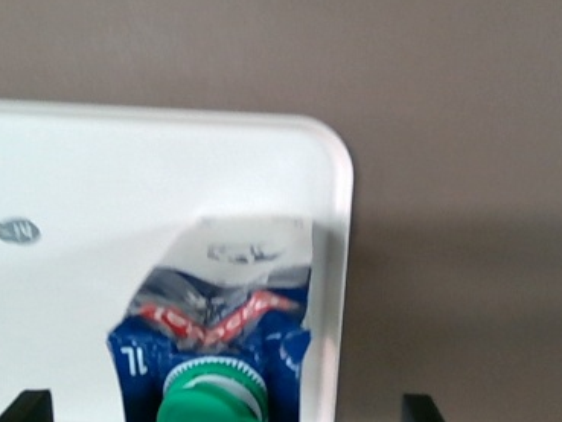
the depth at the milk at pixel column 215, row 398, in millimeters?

Depth: 167 millimeters.

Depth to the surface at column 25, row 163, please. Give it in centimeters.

About 36.0 centimeters.

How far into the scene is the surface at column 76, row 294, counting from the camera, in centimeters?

Maybe 37.3 centimeters.

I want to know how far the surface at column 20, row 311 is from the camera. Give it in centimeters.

It's roughly 37.6 centimeters from the lens.

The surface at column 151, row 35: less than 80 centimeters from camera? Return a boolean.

true

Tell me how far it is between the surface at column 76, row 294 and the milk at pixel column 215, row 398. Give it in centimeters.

23.4 centimeters or so.

